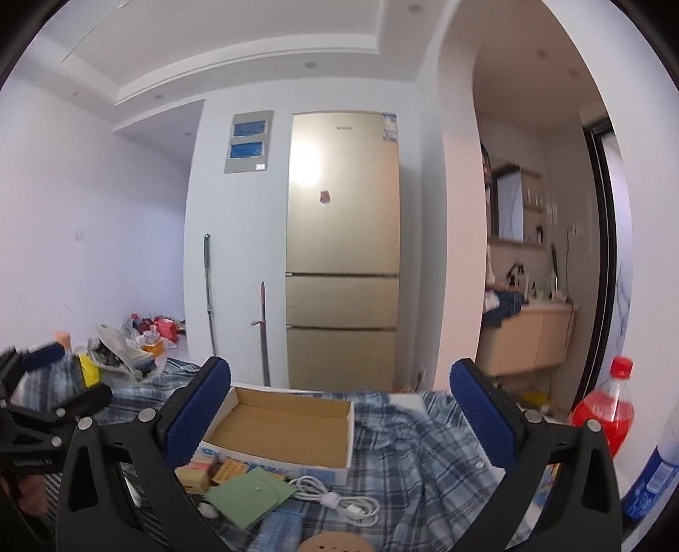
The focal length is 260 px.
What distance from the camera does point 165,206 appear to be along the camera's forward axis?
9.322 feet

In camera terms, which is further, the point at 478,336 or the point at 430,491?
the point at 478,336

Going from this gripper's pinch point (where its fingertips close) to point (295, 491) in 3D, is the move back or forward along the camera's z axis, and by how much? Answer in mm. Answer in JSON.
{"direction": "forward", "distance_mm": 113}

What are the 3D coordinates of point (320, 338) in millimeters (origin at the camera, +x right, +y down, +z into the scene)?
(-85, 254, 1198)

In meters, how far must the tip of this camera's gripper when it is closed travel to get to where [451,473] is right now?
0.29

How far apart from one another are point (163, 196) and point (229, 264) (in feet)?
7.10

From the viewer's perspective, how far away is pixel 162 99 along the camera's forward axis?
1.49 m

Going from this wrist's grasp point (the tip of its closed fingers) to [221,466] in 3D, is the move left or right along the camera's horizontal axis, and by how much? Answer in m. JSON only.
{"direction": "left", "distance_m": 0.168}

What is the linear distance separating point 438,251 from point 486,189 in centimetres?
54.4

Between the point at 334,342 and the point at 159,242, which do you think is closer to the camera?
the point at 334,342

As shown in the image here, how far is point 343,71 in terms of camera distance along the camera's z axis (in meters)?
1.49

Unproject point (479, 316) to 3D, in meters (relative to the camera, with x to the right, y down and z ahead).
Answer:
(0.756, 0.179, 1.246)

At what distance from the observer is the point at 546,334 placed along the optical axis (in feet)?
4.01

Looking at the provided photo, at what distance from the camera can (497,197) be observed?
1719 millimetres

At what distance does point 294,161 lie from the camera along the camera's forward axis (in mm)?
1132

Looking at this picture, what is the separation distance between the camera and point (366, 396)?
54.6 centimetres

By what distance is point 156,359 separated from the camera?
83.88 inches

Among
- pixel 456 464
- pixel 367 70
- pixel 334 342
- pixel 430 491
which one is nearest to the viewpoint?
pixel 430 491

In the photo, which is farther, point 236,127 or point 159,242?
point 159,242

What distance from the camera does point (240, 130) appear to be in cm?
160.7

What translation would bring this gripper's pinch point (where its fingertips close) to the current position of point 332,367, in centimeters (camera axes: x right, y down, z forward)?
(-2.8, 36.3, 107.9)

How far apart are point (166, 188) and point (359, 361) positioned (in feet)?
10.97

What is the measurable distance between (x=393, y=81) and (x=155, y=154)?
293.8 centimetres

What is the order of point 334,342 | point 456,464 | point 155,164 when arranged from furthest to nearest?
point 155,164, point 334,342, point 456,464

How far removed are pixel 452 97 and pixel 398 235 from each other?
3.095 ft

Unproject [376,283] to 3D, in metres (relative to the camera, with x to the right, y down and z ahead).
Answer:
(0.170, -0.001, 1.169)

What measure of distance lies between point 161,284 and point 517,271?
12.661 ft
